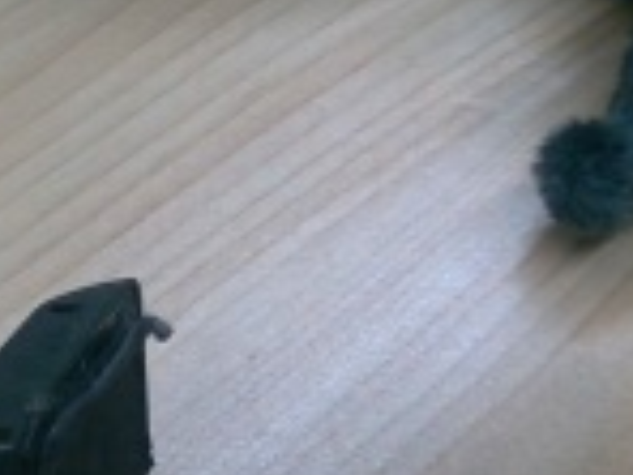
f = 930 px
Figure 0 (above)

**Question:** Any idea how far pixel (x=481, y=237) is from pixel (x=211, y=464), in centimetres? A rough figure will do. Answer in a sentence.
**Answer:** Between pixel (x=481, y=237) and pixel (x=211, y=464), the distance is 6 cm.

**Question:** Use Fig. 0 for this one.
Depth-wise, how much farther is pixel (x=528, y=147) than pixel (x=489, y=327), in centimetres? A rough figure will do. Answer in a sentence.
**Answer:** The additional distance from the camera to pixel (x=528, y=147), beyond pixel (x=489, y=327), is 2 cm.

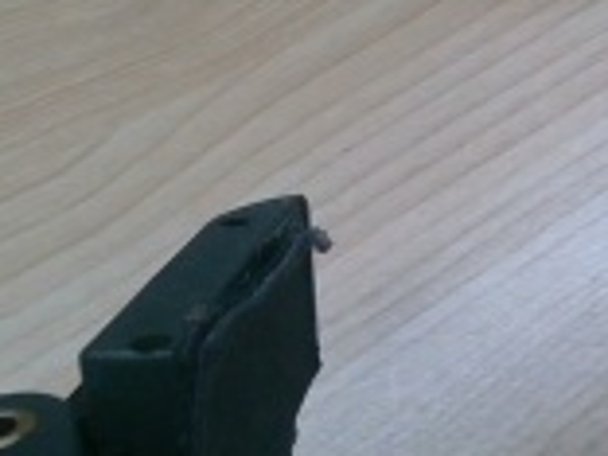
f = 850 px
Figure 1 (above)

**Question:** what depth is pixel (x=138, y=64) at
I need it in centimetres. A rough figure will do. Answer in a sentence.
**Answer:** From the lens, pixel (x=138, y=64) is about 20 cm away.

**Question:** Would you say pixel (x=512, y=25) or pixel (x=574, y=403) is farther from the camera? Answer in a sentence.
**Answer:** In this photo, of pixel (x=512, y=25) and pixel (x=574, y=403), the more distant one is pixel (x=512, y=25).

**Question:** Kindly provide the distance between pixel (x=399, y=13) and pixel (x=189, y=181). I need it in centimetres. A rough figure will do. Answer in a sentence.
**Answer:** The distance of pixel (x=399, y=13) from pixel (x=189, y=181) is about 6 cm.

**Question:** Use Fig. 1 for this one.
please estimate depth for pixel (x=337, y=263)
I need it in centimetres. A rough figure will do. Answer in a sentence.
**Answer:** Along the camera's viewing axis, pixel (x=337, y=263) is 16 cm out.

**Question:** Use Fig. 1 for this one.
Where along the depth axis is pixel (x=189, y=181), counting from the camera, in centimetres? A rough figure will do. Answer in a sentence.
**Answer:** Seen from the camera, pixel (x=189, y=181) lies at a depth of 18 cm.

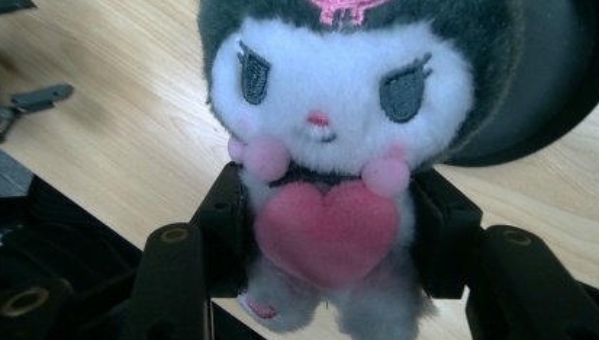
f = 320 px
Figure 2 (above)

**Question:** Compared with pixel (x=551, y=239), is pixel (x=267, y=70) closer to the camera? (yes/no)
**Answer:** yes

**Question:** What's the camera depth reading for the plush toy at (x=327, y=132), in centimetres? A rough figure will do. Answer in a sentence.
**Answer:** As far as I can tell, the plush toy at (x=327, y=132) is 7 cm from the camera.

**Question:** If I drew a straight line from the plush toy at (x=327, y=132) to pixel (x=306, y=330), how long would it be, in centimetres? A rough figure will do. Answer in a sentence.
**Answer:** The segment joining the plush toy at (x=327, y=132) and pixel (x=306, y=330) has a length of 28 cm.

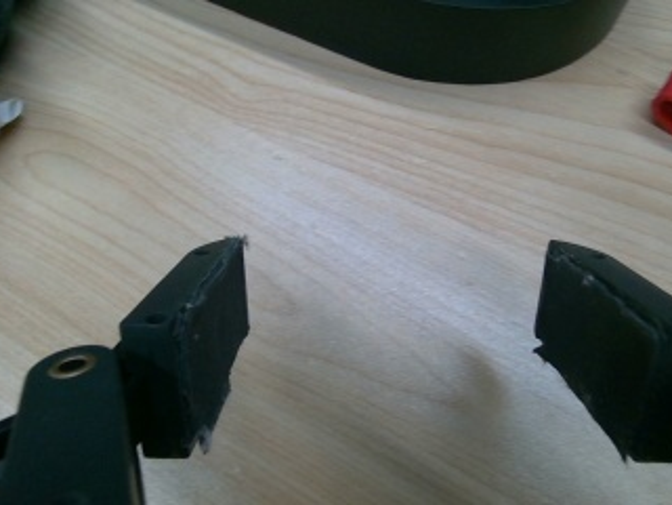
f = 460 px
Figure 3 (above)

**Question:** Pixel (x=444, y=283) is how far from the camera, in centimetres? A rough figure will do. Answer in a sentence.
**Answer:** In camera coordinates, pixel (x=444, y=283) has a depth of 13 cm.

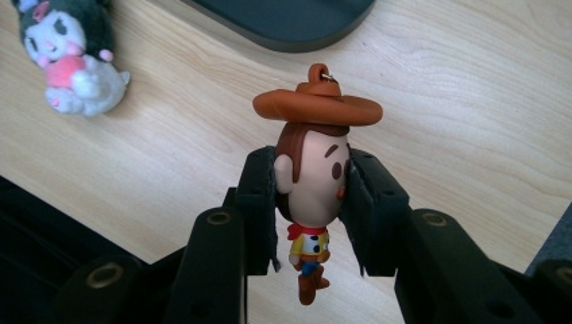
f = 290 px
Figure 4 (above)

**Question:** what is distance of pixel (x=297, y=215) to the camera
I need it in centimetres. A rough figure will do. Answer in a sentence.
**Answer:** Along the camera's viewing axis, pixel (x=297, y=215) is 9 cm out.

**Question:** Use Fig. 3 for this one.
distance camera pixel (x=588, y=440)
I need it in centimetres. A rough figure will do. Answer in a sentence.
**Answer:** Looking through the camera, pixel (x=588, y=440) is about 11 cm away.

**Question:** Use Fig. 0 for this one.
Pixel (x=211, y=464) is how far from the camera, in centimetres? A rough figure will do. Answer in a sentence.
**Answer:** Pixel (x=211, y=464) appears at a camera distance of 13 cm.

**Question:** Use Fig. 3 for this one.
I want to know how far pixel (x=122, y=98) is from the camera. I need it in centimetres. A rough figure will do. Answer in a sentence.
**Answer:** Pixel (x=122, y=98) is at a depth of 16 cm.

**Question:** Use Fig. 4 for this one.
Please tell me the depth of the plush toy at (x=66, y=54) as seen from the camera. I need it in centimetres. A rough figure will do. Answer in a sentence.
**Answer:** The camera's distance to the plush toy at (x=66, y=54) comes out to 23 cm.

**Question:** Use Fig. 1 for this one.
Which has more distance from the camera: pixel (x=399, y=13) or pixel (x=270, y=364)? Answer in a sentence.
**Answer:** From the camera's viewpoint, the farther of pixel (x=270, y=364) and pixel (x=399, y=13) is pixel (x=399, y=13).

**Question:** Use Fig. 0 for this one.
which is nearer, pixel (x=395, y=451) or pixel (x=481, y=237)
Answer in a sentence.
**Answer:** In the comparison between pixel (x=395, y=451) and pixel (x=481, y=237), the closer to the camera is pixel (x=395, y=451).

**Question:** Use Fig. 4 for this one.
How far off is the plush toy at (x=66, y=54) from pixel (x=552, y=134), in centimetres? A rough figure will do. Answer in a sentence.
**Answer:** The direct distance between pixel (x=552, y=134) and the plush toy at (x=66, y=54) works out to 40 cm.

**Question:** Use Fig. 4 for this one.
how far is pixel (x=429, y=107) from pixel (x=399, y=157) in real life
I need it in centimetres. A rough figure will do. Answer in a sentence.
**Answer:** Going straight from pixel (x=399, y=157) to pixel (x=429, y=107) covers 5 cm.

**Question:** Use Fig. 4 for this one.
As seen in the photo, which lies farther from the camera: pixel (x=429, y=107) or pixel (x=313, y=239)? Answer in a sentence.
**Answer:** From the camera's viewpoint, the farther of pixel (x=429, y=107) and pixel (x=313, y=239) is pixel (x=429, y=107).

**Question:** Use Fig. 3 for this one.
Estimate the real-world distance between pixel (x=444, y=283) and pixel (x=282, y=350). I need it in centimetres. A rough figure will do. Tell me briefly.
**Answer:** Straight-line distance, pixel (x=444, y=283) to pixel (x=282, y=350): 5 cm.

